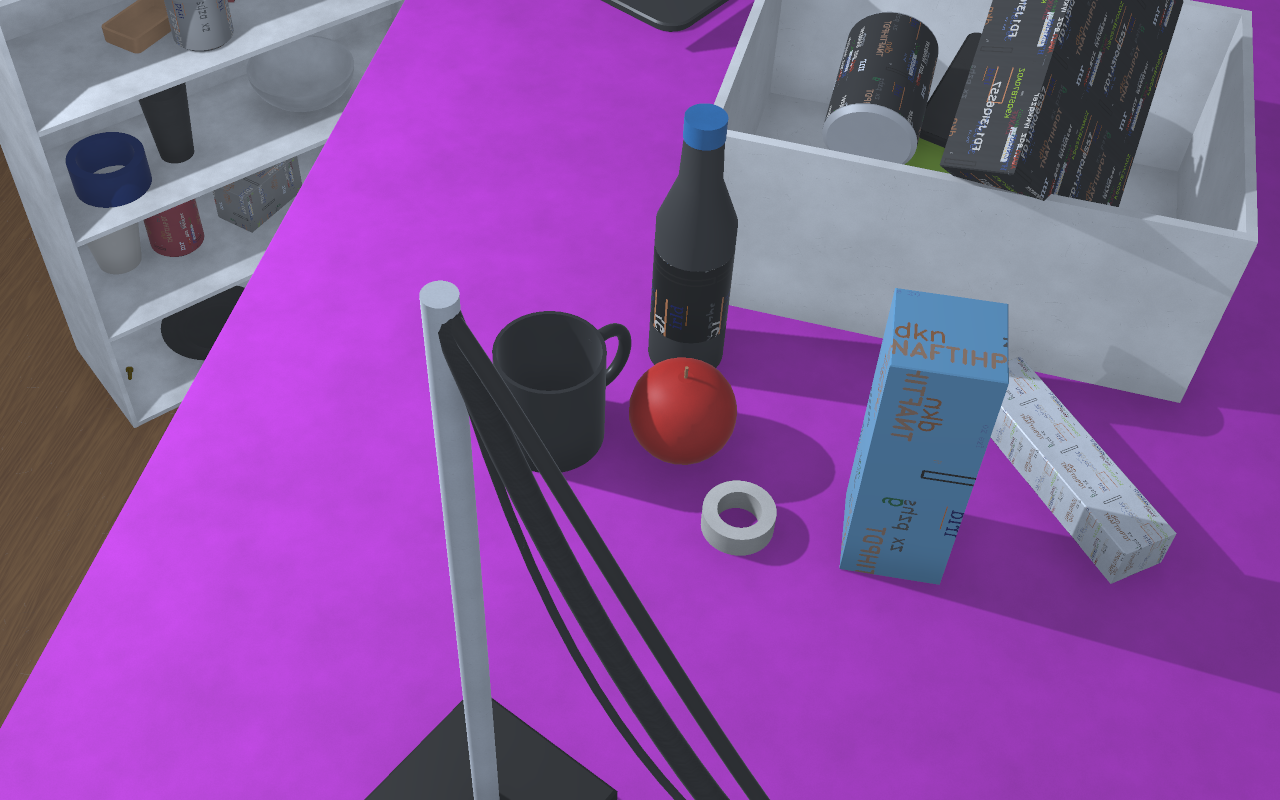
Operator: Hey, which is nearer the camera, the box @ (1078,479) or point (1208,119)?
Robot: The nearer one is the box @ (1078,479).
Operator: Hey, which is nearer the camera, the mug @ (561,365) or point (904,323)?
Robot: The nearer one is point (904,323).
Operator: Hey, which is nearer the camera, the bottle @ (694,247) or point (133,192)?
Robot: The nearer one is the bottle @ (694,247).
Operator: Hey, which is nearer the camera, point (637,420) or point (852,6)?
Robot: The nearer one is point (637,420).
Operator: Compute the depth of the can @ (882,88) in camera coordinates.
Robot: It's about 108.4 centimeters away.
